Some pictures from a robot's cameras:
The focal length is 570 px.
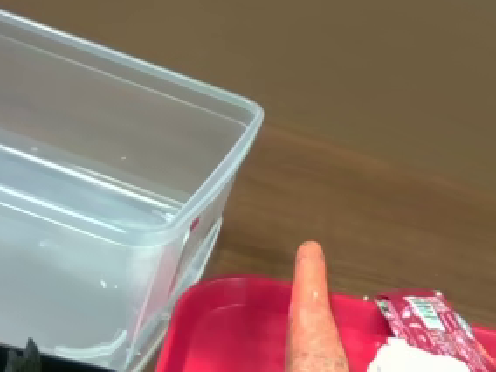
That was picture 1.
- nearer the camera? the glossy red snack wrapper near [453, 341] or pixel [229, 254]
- Closer: the glossy red snack wrapper near [453, 341]
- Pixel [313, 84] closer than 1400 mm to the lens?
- yes
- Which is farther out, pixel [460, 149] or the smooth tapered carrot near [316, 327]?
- I'd go with pixel [460, 149].
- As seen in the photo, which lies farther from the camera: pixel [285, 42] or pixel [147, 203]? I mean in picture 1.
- Pixel [285, 42], it's more distant.
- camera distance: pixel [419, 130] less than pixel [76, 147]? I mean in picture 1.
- no
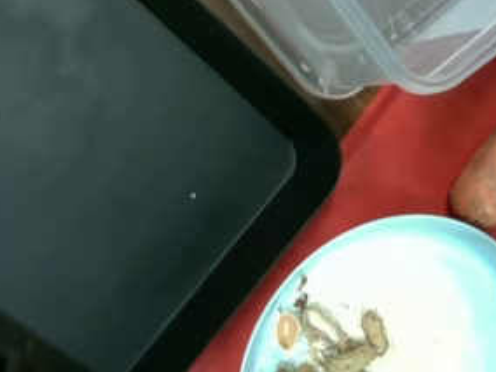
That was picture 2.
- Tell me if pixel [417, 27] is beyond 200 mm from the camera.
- yes
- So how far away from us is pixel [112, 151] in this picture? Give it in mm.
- Its depth is about 276 mm.
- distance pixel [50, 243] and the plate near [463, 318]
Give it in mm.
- Estimated: 223 mm.
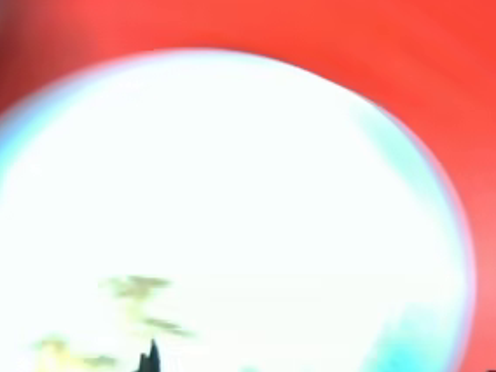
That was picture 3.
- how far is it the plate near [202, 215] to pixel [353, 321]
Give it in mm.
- That's roughly 79 mm.
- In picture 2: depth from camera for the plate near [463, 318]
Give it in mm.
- Around 312 mm.
